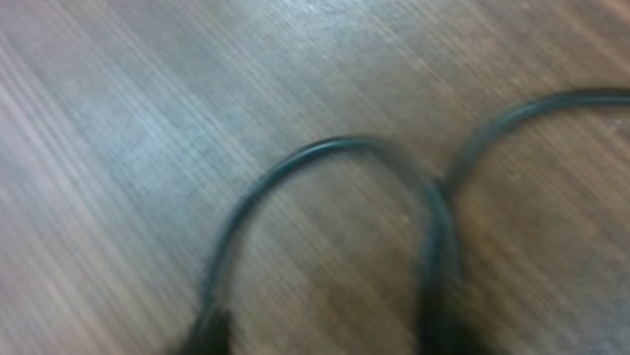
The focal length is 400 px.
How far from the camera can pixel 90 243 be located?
141 mm

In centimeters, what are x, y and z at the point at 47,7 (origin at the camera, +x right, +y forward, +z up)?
(-8.9, 13.8, 5.6)

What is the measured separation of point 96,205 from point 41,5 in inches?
2.74

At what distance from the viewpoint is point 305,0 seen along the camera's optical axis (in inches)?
4.04

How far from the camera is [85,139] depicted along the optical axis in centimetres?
13.7

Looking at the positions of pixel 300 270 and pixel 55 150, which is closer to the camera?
pixel 300 270

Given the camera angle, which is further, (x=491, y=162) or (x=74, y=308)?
(x=74, y=308)

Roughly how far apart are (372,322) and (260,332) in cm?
3.5

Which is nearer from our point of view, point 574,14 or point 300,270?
point 574,14

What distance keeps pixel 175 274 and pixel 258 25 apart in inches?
3.13

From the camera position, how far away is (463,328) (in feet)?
0.311

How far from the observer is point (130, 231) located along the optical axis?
0.133m

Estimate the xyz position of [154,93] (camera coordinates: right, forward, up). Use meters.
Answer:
(-0.049, 0.124, 0.025)

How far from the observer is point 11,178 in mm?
154

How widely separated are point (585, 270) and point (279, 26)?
0.309ft

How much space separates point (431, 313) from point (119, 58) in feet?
0.390

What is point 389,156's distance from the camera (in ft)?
0.321

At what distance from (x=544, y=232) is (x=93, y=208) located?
13.7 cm

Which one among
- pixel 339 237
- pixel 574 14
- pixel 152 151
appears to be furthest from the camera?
pixel 152 151

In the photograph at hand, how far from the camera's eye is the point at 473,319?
9.4 centimetres

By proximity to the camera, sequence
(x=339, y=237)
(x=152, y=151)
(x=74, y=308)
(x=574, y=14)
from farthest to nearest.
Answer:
(x=74, y=308)
(x=152, y=151)
(x=339, y=237)
(x=574, y=14)

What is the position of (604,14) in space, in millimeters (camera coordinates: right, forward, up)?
(60, 78, 34)

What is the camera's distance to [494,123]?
0.088m
